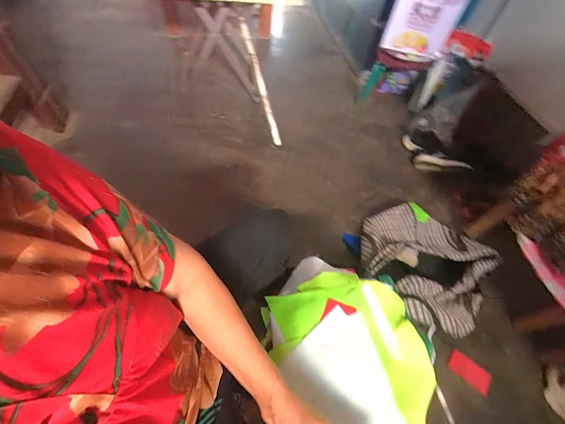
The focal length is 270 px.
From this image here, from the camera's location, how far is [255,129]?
4.435 ft

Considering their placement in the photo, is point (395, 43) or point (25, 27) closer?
point (395, 43)

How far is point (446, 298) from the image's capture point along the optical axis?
909 mm

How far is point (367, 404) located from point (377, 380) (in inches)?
1.78

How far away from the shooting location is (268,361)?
36.2 centimetres

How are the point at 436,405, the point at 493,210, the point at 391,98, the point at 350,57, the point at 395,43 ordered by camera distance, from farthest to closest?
1. the point at 350,57
2. the point at 391,98
3. the point at 395,43
4. the point at 493,210
5. the point at 436,405

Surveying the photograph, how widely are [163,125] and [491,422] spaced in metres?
1.714

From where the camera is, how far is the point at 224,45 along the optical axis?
4.725 feet

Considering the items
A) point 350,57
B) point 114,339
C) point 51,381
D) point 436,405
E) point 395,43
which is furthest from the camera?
point 350,57

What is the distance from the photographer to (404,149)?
1.364m

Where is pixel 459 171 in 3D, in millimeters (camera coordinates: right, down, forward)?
(806, -184, 1207)

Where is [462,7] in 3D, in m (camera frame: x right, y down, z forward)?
(0.685, -0.780, 1.011)

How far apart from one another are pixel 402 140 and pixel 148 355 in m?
1.435

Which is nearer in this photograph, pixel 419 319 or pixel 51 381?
pixel 51 381

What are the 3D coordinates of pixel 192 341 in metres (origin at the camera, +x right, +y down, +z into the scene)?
(-0.131, 0.188, 0.386)

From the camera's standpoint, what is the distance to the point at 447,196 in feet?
4.037

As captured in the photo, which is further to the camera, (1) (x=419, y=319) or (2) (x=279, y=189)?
(2) (x=279, y=189)

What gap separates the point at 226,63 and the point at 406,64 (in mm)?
957

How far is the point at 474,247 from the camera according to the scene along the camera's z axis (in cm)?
99.1

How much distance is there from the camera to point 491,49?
3.918 feet

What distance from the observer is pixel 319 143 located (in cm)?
144.5

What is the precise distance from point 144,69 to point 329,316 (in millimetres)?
1845

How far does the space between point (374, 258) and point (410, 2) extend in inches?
39.01
